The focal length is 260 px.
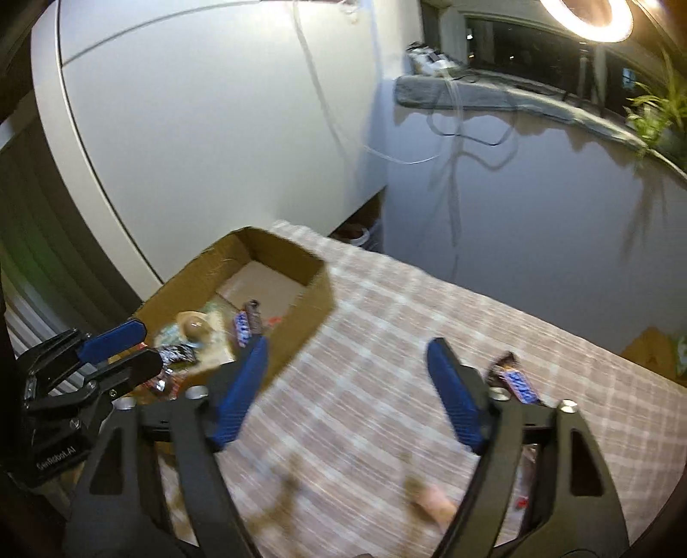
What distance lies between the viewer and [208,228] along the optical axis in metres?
0.359

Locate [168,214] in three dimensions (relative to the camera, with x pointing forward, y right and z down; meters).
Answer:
(0.295, -0.239, -0.077)

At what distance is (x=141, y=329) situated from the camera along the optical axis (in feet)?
0.458

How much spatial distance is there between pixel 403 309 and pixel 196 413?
25.0 cm

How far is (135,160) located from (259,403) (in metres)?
0.315

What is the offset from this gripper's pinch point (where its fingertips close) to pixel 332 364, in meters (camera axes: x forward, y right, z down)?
(0.123, -0.013, 0.056)

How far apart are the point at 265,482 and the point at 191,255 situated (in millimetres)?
319

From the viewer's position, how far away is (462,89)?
1.410 feet

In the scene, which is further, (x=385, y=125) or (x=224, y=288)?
(x=385, y=125)

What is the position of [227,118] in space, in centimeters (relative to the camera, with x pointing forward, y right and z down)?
(30.7, -16.9, -22.1)

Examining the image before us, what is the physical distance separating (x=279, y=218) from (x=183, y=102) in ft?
0.904

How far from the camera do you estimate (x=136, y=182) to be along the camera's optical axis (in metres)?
0.238

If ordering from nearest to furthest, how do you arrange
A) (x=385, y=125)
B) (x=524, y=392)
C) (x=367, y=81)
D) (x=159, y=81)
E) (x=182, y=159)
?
(x=524, y=392), (x=159, y=81), (x=182, y=159), (x=367, y=81), (x=385, y=125)

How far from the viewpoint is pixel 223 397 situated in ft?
0.230

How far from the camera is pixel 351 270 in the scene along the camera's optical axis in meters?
0.339

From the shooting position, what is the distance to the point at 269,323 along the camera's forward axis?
10.70 inches

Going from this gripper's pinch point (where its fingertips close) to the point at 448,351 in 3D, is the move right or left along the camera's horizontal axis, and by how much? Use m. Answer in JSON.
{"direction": "right", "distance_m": 0.041}

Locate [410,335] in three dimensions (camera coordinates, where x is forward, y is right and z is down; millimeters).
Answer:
(262, 68, 67)

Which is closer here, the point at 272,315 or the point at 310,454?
the point at 310,454

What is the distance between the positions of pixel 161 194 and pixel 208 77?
173mm

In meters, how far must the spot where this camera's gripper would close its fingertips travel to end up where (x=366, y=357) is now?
0.134

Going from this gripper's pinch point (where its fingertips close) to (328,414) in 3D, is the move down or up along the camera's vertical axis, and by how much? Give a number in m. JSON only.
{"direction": "down", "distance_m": 0.094}

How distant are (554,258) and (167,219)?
81.0 cm

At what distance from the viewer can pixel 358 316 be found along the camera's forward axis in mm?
289

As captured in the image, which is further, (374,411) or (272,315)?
(272,315)

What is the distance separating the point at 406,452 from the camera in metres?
0.181

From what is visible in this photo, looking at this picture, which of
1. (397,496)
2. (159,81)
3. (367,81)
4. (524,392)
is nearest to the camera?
(397,496)
